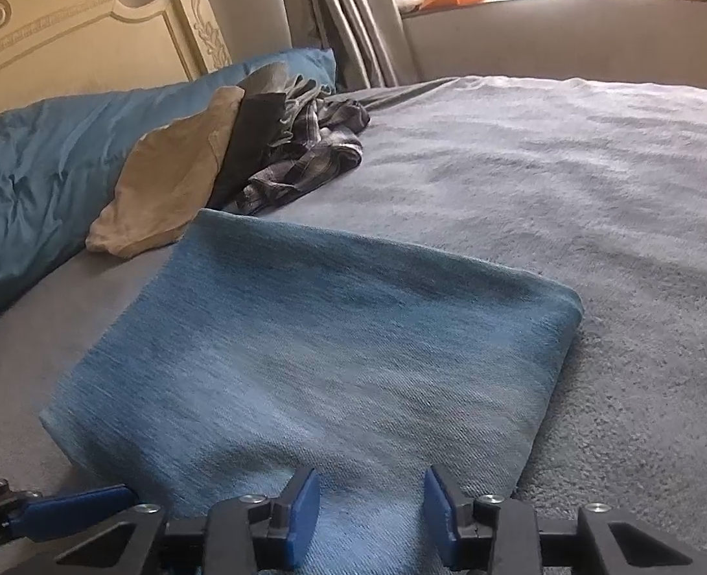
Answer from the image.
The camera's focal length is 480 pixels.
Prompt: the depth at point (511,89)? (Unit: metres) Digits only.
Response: 0.682

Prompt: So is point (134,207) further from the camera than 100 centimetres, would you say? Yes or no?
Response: no

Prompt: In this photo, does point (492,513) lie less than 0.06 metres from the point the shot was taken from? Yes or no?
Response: no

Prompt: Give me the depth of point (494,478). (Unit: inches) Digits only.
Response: 6.0

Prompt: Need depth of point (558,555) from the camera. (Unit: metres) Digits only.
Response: 0.079

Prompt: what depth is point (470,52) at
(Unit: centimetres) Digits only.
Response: 145.0

